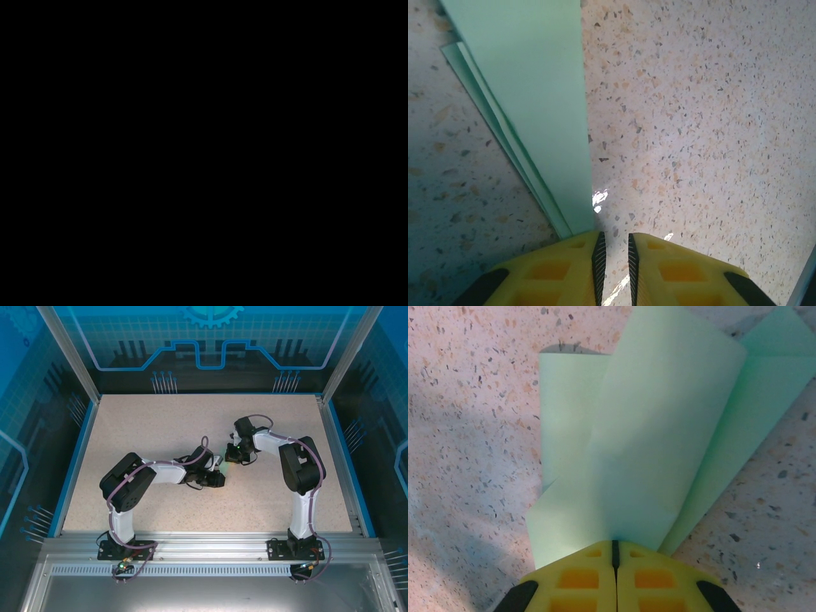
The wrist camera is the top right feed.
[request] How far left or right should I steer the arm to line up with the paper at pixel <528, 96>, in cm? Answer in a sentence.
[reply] The lateral shift required before the jaws line up with the paper at pixel <528, 96> is 2.6 cm to the left.
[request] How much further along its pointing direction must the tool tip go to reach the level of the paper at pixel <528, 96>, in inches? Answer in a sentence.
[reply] To be level with the paper at pixel <528, 96>, the gripper must still advance 0.2 in.
